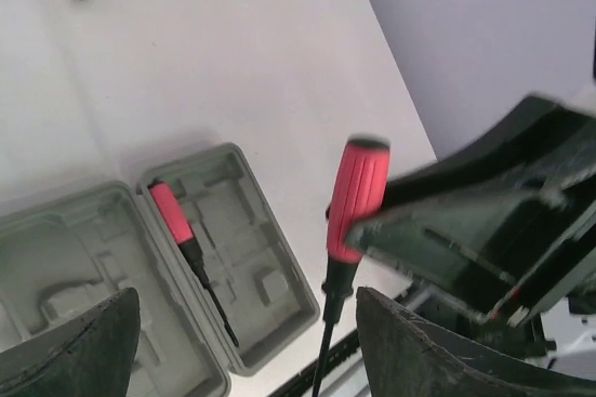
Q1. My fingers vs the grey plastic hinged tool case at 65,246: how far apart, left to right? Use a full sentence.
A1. The lateral offset of the grey plastic hinged tool case at 65,246 from the gripper fingertips is 14.1 centimetres left.

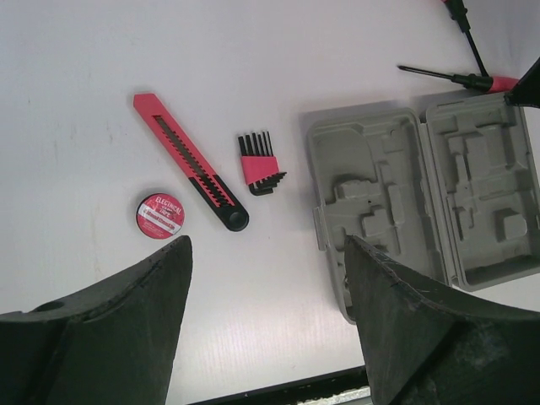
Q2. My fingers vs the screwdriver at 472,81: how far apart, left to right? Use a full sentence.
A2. The lateral offset of the screwdriver at 472,81 from the gripper fingertips is 22.8 centimetres right.

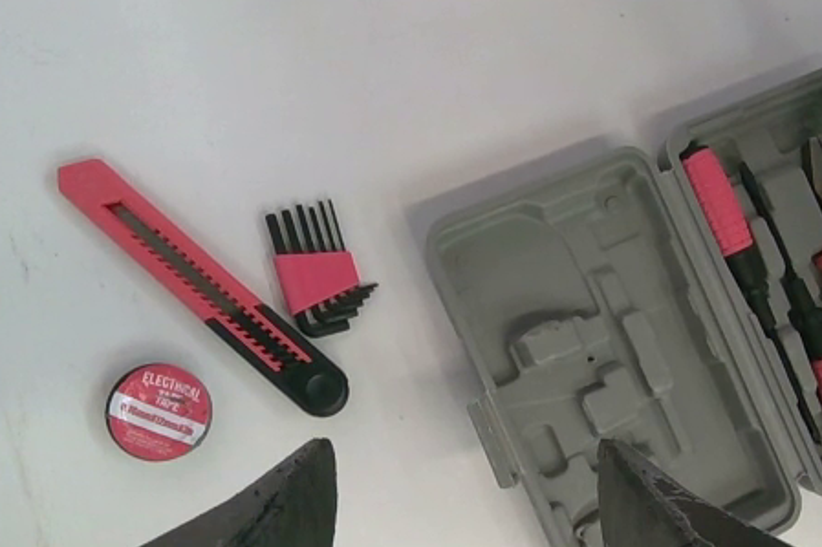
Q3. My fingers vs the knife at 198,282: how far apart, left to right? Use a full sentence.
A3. The lateral offset of the knife at 198,282 from the gripper fingertips is 11.9 centimetres left.

